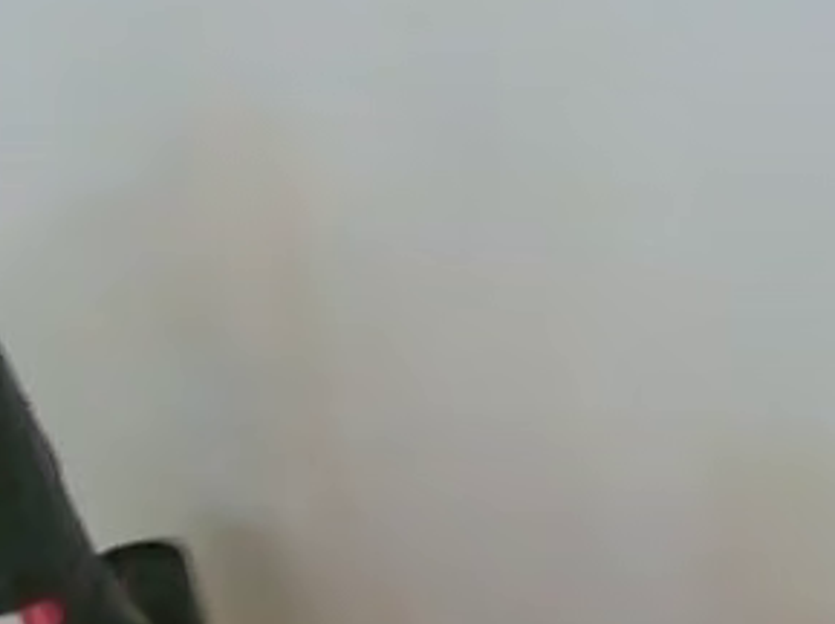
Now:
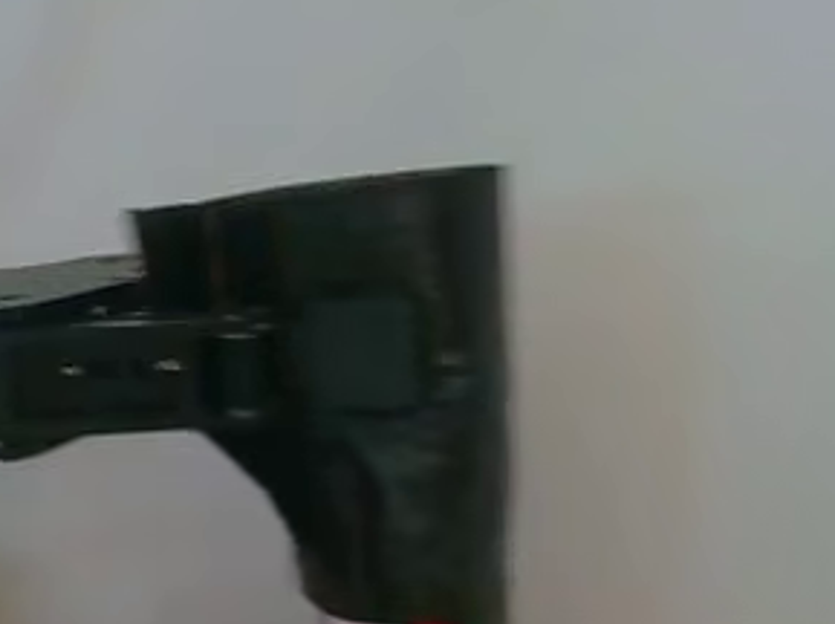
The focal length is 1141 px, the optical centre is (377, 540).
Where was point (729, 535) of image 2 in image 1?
out of view
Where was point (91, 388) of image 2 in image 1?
moved
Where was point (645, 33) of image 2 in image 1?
out of view
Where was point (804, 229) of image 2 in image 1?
out of view
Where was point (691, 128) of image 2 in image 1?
out of view
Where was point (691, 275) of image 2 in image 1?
out of view
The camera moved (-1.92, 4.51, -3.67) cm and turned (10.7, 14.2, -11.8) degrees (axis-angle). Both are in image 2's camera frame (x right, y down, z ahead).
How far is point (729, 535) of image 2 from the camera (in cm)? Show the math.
Match in image 1: out of view, so can't triangulate
Depth by eye ≈ 31.1 cm
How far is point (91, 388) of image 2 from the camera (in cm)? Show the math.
Match in image 1: it moved, so can't triangulate
Depth by eye ≈ 18.5 cm
